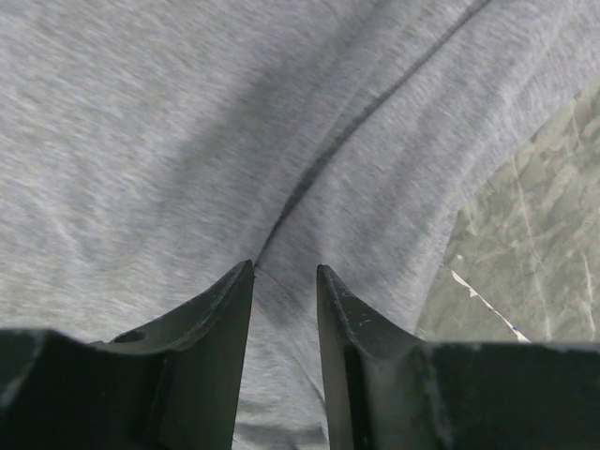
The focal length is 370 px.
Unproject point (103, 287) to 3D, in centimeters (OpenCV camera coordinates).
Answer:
(-8.5, 2.6, 15.9)

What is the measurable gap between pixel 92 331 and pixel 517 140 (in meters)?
0.21

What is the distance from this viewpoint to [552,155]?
17.7 cm

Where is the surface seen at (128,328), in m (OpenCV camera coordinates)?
(-0.078, 0.046, 0.167)

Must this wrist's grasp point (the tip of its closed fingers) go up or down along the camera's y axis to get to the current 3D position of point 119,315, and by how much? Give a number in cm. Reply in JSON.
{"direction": "down", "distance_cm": 2.2}

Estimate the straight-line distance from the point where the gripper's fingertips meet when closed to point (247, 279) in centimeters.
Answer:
2.2

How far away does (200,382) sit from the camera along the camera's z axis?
0.07 meters

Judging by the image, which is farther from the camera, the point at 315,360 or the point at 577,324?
the point at 577,324

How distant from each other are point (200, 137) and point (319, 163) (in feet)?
0.17

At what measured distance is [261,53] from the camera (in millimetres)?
141

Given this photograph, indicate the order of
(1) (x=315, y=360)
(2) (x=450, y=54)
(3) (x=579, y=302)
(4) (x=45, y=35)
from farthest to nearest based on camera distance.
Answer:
(3) (x=579, y=302), (1) (x=315, y=360), (2) (x=450, y=54), (4) (x=45, y=35)

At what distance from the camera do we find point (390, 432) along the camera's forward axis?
0.131ft

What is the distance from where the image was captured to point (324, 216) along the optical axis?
16.5 cm

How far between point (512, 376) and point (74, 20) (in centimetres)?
16.1

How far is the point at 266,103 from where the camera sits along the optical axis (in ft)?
0.48

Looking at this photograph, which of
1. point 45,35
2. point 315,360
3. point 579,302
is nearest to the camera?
point 45,35

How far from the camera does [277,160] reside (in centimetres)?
15.5

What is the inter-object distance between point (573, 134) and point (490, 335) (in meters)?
0.11

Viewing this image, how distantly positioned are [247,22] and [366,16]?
0.05 metres

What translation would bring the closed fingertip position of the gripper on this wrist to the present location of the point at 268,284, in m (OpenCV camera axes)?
(-0.008, 0.009, 0.022)

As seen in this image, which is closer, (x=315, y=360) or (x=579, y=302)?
(x=315, y=360)

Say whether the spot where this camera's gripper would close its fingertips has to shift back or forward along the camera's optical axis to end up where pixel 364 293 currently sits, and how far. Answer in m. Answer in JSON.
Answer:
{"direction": "forward", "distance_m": 0.028}

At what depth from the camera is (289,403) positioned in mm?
196

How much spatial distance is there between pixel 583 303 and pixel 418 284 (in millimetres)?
115

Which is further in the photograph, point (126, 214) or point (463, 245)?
point (463, 245)

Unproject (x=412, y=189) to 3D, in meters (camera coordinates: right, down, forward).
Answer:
(0.051, -0.017, 0.165)

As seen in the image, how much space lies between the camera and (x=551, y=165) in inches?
7.06
